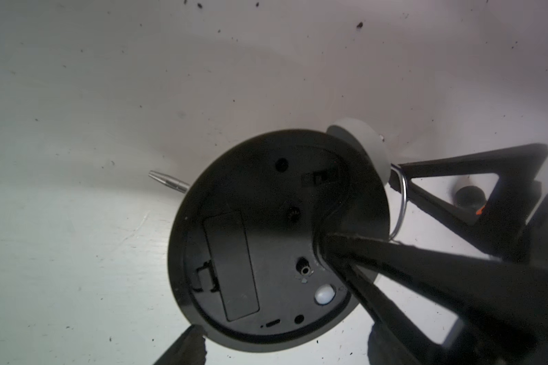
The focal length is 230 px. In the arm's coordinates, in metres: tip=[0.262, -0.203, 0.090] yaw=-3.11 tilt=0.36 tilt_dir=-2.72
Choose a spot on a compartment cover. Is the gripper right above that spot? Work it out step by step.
Compartment cover: pixel (231, 263)
Spot straight below the gripper: (270, 292)
Offset right in the picture ≈ -0.018 m
Offset up in the picture ≈ 0.020 m
Picture right, in the arm's axes = (cos(yaw), sin(yaw)) = (cos(-3.11), sin(-3.11)) = (-1.000, -0.032)
Picture up, in the arm's axes = (-sin(yaw), cos(yaw)) = (0.032, -1.000)
Move = offset right × picture right + offset up × picture up = -0.018 × (-1.000, -0.032) + 0.020 × (0.032, -1.000) = (0.019, -0.019) m
New position = tip + move = (0.262, -0.203) + (0.019, -0.019) = (0.281, -0.222) m
Distance to move = √(0.019² + (-0.019)²) = 0.027 m
Lined up (within 0.02 m)? 0.027 ≥ 0.02, so no
